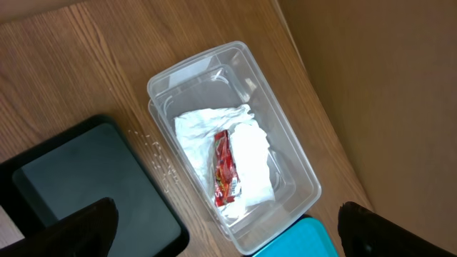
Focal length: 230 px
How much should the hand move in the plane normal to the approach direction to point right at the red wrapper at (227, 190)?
Move 0.4 centimetres to the left and 20.5 centimetres down.
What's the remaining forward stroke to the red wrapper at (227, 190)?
About 25.0 centimetres, forward only.
